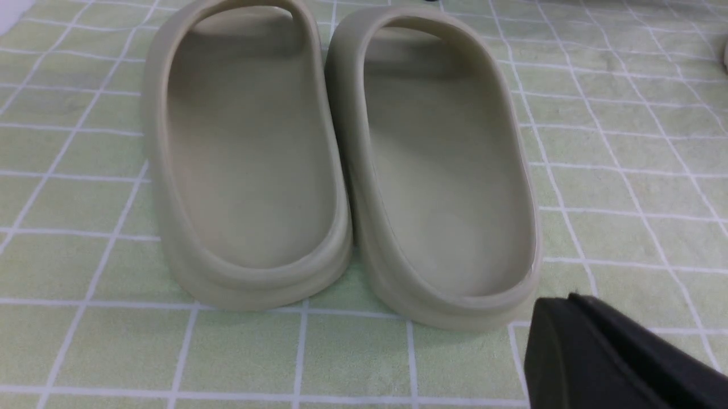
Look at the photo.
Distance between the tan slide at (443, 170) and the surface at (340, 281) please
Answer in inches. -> The distance is about 3.4 inches.
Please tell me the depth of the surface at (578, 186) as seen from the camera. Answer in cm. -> The surface at (578, 186) sits about 31.3 centimeters away.
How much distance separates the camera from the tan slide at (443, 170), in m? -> I'd estimate 0.283 meters.
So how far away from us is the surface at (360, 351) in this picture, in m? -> The surface at (360, 351) sits about 0.221 meters away.
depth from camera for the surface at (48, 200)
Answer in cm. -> I'd estimate 26.3 centimeters.
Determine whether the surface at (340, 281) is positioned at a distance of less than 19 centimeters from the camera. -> no
